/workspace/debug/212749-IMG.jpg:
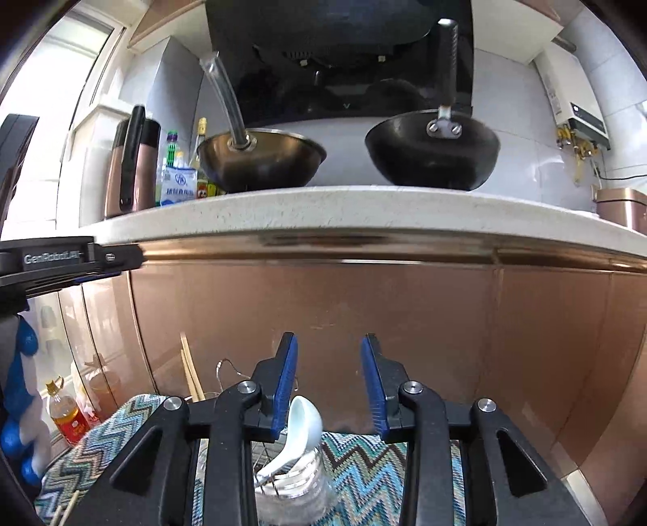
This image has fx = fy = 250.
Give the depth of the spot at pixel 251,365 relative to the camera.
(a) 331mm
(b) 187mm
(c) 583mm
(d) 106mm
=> a
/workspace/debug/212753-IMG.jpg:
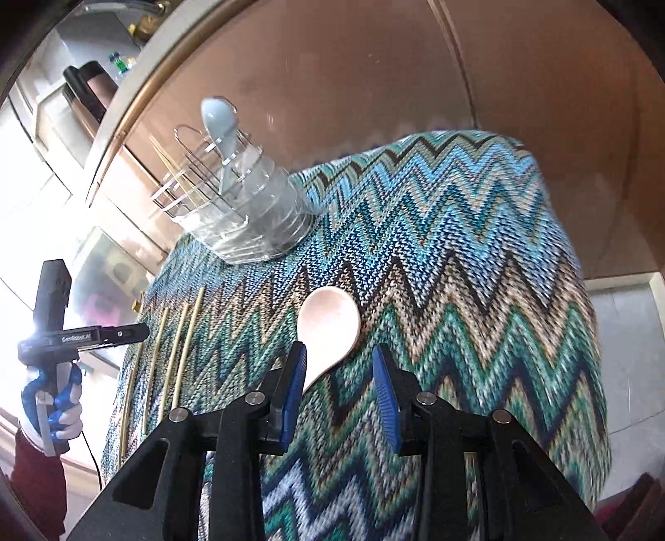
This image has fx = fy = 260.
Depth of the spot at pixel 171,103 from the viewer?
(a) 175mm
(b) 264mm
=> b
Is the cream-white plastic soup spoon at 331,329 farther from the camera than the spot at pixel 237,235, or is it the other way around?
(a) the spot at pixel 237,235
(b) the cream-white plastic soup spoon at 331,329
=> a
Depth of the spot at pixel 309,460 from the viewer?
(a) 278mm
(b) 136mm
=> b
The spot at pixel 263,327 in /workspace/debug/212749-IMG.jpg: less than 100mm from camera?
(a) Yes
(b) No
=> b
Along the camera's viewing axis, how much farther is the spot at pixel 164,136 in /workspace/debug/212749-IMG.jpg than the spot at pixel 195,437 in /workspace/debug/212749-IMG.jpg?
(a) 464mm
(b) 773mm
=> a
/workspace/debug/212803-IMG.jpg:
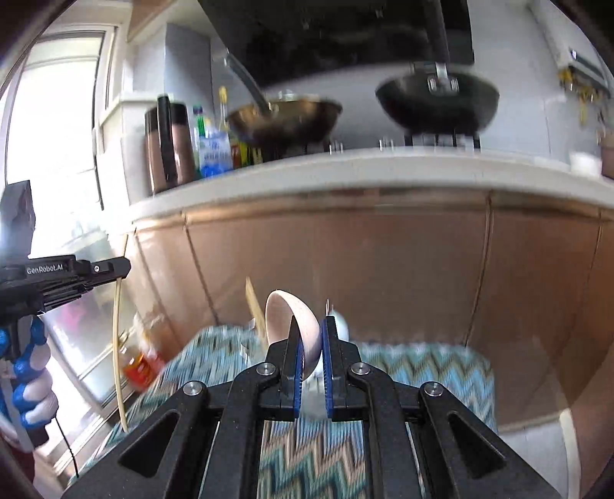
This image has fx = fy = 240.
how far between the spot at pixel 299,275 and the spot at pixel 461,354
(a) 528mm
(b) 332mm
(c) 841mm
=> b
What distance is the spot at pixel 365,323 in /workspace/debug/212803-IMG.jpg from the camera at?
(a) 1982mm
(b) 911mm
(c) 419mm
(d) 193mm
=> c
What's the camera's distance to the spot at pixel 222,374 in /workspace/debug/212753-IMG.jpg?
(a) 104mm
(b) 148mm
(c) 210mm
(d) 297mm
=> c
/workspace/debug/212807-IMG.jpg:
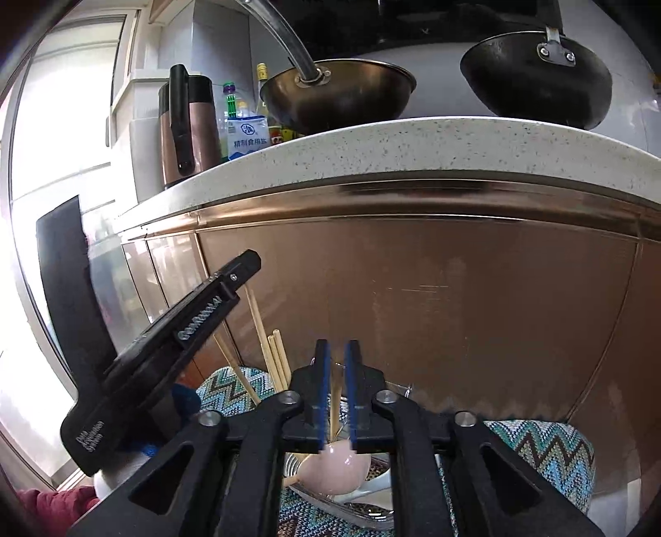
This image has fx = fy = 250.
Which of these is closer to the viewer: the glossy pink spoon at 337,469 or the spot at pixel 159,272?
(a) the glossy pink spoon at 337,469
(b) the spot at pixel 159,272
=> a
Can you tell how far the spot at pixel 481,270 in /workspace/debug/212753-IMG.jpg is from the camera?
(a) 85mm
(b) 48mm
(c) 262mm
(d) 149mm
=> d
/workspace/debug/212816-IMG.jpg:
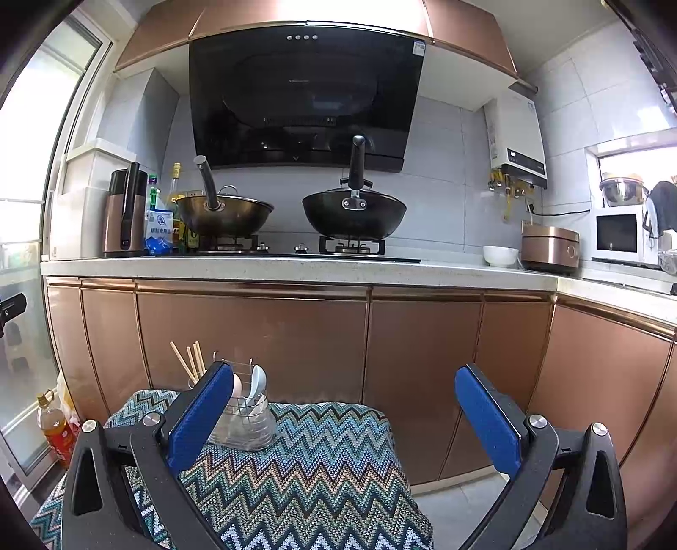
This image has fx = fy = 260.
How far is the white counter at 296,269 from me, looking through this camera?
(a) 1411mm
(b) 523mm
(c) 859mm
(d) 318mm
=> b
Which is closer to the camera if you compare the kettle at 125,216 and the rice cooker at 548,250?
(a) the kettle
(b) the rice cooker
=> a
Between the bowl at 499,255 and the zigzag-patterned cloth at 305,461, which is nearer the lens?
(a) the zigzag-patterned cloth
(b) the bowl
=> a
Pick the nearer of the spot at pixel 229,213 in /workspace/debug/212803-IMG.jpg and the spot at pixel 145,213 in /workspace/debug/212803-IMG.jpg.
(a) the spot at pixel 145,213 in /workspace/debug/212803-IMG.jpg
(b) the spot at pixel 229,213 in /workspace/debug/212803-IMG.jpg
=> b
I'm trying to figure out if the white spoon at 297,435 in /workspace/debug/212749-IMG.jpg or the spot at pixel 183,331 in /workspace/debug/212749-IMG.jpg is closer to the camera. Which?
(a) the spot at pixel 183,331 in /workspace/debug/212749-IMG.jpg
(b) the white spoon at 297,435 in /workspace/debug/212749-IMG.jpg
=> b
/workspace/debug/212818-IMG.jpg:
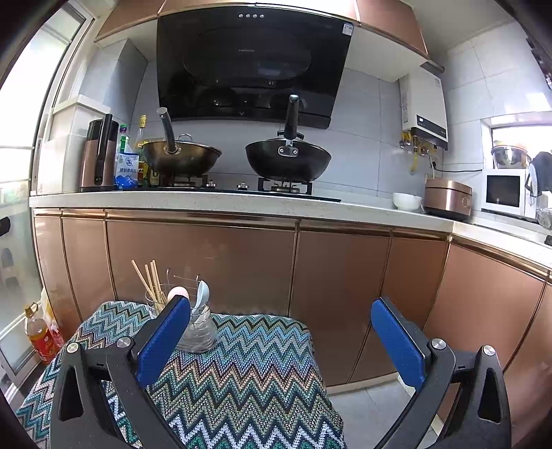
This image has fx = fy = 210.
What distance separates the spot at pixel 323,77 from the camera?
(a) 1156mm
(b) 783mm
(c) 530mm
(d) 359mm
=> b
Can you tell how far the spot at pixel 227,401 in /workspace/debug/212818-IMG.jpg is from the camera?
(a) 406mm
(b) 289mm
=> b
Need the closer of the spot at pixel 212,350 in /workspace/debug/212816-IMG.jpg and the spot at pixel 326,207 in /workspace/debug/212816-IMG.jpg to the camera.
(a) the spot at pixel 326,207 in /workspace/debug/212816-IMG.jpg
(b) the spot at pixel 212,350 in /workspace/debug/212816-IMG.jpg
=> b
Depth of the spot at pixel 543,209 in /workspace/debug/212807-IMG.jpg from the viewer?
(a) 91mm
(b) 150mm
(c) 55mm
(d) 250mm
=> b
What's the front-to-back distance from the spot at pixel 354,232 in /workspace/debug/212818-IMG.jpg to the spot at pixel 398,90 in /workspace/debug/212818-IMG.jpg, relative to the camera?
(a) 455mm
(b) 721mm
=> a
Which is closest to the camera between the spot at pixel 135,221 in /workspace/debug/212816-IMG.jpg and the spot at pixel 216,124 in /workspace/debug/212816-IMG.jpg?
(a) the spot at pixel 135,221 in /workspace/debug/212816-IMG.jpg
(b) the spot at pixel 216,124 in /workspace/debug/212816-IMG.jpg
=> a
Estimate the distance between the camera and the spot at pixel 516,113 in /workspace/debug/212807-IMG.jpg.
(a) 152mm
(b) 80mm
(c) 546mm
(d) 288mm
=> d
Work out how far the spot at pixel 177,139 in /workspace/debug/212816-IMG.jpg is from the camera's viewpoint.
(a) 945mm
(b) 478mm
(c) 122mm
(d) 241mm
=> a
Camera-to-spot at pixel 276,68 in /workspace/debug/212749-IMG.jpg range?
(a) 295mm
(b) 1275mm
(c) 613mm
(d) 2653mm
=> c
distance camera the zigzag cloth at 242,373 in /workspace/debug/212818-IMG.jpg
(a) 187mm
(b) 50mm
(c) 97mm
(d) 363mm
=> d
